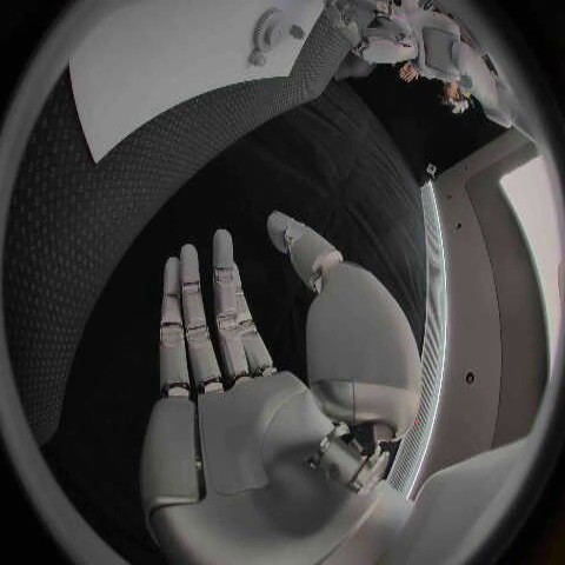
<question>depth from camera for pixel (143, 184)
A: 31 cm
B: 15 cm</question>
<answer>B</answer>
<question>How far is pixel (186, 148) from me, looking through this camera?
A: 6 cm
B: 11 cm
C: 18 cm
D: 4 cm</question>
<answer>C</answer>
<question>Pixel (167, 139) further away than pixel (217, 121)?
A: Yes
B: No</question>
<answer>B</answer>
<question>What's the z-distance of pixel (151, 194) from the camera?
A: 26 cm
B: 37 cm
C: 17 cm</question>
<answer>C</answer>
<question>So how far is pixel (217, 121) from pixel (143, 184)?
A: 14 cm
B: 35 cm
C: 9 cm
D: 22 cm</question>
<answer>A</answer>
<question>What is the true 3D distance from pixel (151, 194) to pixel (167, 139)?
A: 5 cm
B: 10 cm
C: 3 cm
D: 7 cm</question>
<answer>D</answer>
